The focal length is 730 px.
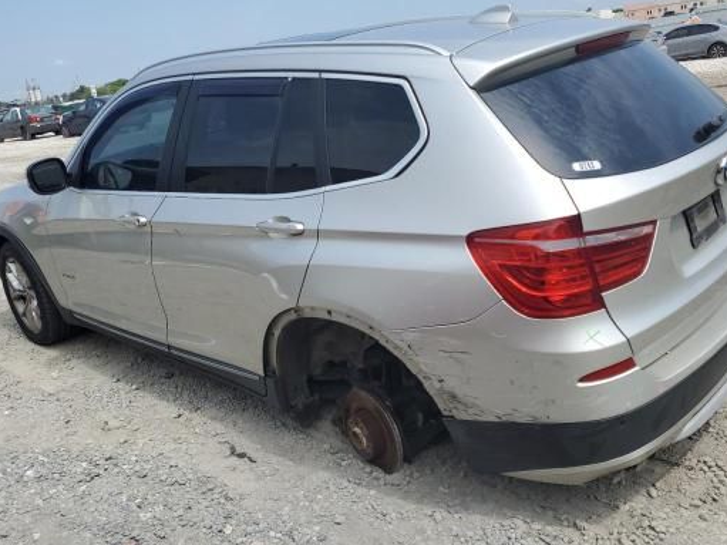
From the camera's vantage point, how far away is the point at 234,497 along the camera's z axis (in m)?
3.19

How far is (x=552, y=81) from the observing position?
2.59 metres

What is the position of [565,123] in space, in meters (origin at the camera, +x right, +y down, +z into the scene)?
(0.69, -0.51, 2.47)

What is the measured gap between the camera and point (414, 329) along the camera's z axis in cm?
257

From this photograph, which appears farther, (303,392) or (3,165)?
(3,165)

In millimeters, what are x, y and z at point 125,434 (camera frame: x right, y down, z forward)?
(-1254, 855, 3840)

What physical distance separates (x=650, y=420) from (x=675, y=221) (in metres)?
0.68

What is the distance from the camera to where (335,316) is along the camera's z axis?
9.24 feet

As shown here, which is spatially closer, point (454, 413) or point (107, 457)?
point (454, 413)

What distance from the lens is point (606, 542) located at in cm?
265

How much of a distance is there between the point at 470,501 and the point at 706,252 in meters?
1.33

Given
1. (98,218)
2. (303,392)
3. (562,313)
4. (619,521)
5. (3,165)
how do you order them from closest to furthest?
(562,313) → (619,521) → (303,392) → (98,218) → (3,165)

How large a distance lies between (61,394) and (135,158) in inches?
61.6

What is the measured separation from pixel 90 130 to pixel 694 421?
349 centimetres

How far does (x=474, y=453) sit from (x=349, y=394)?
0.68 metres

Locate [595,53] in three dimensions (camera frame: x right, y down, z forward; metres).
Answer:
(0.89, -0.84, 2.79)

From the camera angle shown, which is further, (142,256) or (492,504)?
(142,256)

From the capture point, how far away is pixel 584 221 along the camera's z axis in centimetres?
226

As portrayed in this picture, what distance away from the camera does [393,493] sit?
10.1ft

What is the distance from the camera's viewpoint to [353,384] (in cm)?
315

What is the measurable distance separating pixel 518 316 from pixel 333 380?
1226 mm

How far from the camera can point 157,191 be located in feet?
11.9

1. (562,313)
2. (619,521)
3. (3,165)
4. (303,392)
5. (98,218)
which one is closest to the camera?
(562,313)
